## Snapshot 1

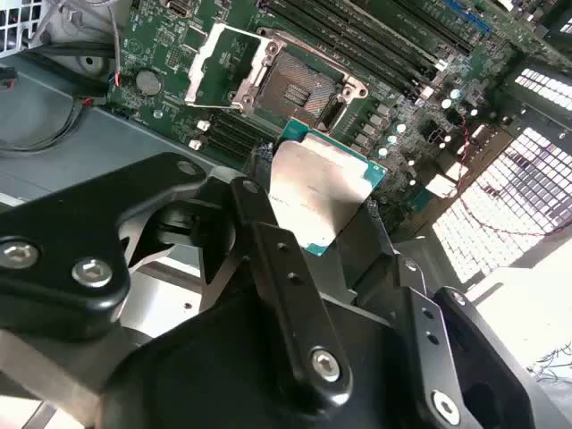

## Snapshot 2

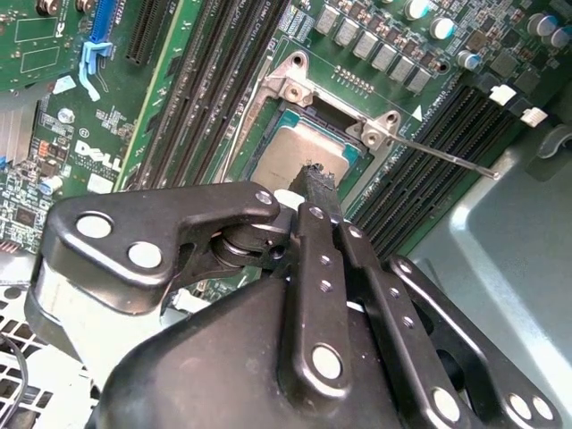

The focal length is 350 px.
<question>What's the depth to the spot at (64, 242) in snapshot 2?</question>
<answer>2.5 inches</answer>
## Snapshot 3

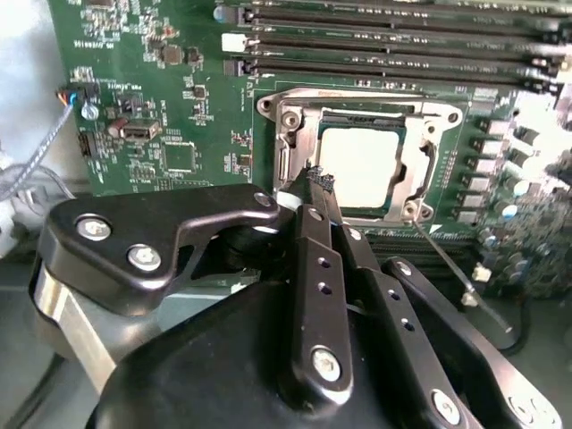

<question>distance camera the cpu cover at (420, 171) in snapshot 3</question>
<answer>7.1 inches</answer>
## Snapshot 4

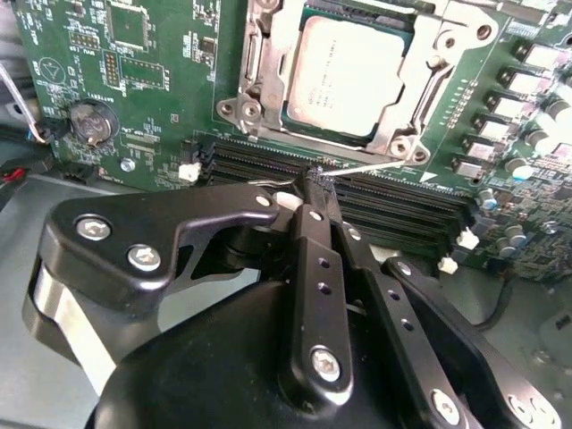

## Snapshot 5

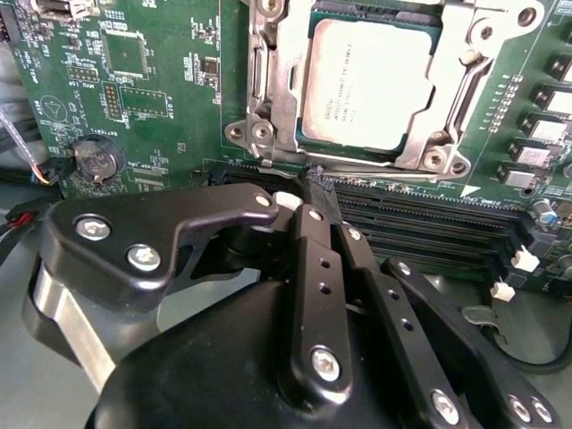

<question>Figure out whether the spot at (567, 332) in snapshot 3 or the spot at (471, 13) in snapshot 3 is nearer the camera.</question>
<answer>the spot at (471, 13) in snapshot 3</answer>
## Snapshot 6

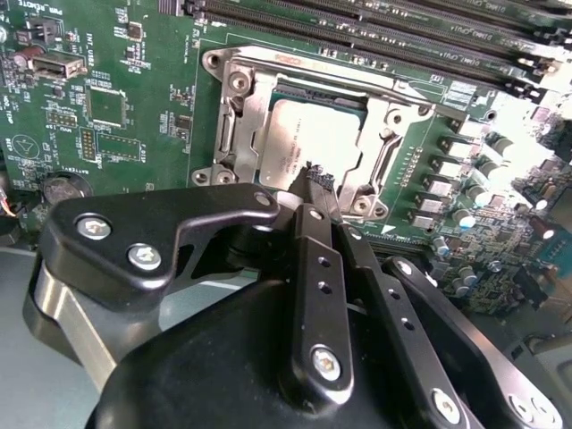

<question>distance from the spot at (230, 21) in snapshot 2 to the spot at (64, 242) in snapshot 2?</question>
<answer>5.2 inches</answer>
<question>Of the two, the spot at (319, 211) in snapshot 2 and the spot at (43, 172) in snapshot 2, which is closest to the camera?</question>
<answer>the spot at (319, 211) in snapshot 2</answer>
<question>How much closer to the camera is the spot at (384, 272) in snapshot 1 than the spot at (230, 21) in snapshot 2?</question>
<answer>1.5 inches</answer>
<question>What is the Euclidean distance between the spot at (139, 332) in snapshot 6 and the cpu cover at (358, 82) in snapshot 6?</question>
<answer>5.0 inches</answer>
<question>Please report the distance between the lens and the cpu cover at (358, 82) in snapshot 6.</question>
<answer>5.9 inches</answer>
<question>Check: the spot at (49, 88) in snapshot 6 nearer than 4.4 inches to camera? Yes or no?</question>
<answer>no</answer>
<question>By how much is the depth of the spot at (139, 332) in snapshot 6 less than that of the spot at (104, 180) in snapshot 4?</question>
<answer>5.5 inches</answer>
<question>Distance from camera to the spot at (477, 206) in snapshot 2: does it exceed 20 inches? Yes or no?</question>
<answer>no</answer>
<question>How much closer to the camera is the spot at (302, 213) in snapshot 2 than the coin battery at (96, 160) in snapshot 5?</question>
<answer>2.0 inches</answer>
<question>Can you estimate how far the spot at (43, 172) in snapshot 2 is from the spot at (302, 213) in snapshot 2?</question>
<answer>6.6 inches</answer>
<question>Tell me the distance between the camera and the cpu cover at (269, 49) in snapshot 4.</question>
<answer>5.5 inches</answer>
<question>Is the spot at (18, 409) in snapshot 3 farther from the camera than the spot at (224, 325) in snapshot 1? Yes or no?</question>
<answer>yes</answer>
